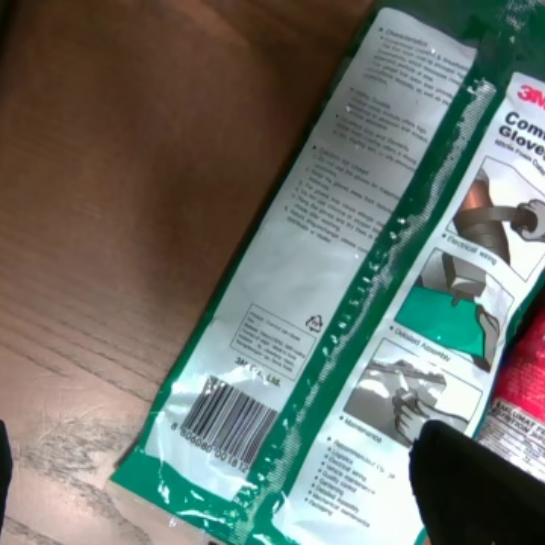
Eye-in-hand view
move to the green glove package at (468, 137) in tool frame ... Right 120 mm; up 32 mm; forward 156 mm
